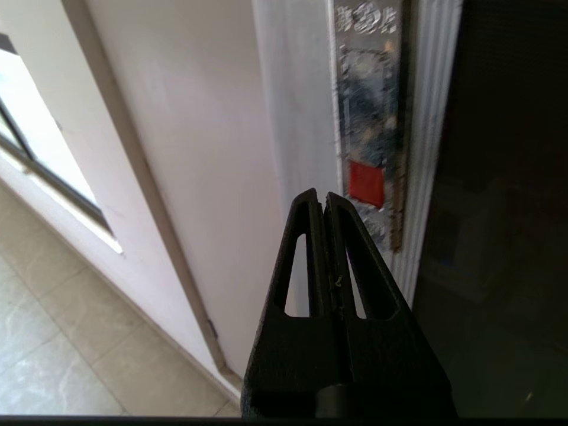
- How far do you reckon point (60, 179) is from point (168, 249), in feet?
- 3.9ft
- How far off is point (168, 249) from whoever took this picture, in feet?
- 3.4ft
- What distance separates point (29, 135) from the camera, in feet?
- 6.1ft
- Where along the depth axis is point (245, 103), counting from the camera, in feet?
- 1.7ft
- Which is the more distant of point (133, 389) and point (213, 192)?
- point (133, 389)
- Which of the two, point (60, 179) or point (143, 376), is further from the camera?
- point (60, 179)
